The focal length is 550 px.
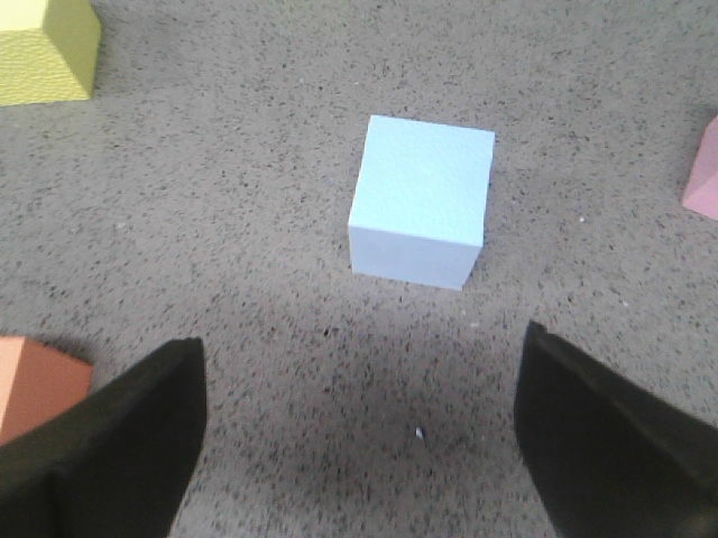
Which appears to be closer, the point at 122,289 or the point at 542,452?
the point at 542,452

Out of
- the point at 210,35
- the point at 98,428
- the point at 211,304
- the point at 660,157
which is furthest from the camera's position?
the point at 210,35

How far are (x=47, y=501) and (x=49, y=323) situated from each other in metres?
0.260

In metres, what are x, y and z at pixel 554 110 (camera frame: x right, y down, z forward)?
(0.119, -0.082, 0.338)

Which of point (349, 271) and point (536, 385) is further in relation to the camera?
point (349, 271)

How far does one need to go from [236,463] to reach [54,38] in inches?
9.81

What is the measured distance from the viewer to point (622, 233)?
303 millimetres

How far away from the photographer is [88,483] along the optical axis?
0.069 m

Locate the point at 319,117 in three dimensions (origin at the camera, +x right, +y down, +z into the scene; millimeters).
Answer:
(-25, -78, 340)

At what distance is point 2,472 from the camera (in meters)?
0.062

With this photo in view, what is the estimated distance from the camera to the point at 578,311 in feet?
0.938

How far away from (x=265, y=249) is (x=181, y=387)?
0.688ft

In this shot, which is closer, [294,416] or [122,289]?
[294,416]

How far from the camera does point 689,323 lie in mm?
282

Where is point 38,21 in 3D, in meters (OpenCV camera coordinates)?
(-0.172, -0.119, 0.296)

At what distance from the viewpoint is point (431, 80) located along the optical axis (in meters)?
0.350

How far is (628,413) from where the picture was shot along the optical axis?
0.255ft

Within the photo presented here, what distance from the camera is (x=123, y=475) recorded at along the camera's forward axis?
0.256 ft

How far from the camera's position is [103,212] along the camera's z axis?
0.316m

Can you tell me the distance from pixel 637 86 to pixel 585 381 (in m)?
0.313

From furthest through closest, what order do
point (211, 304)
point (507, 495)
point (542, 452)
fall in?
point (211, 304) > point (507, 495) > point (542, 452)

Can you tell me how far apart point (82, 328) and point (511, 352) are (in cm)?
22.1

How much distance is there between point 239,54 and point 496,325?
0.237 metres
